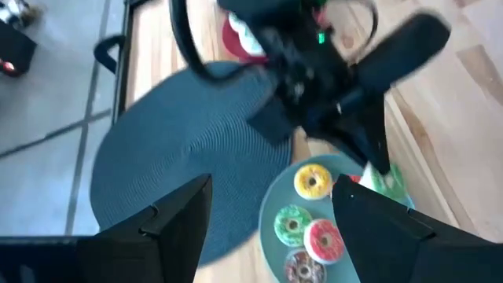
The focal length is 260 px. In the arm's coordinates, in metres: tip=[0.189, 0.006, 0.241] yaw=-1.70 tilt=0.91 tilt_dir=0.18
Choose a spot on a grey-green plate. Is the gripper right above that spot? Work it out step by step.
Grey-green plate: pixel (281, 196)
Spot straight below the gripper: (335, 247)
Error right in the image ≈ -0.063 m
Error up in the image ≈ 0.071 m
Image right, in the arm's axes = (cos(yaw), sin(yaw)) = (cos(-1.70), sin(-1.70)) = (-0.129, -0.992)
Image up, in the arm's axes = (-sin(yaw), cos(yaw)) = (0.992, -0.129)
Move = error right * image right + error up * image up = -0.063 * (-0.129, -0.992) + 0.071 * (0.992, -0.129) = (0.079, 0.053) m
New position = tip + move = (0.189, 0.006) + (0.079, 0.053) = (0.268, 0.059) m
Distance to move = sqrt(0.079^2 + 0.053^2) = 0.095 m
Lined up (within 0.02 m)? 0.095 >= 0.02, so no
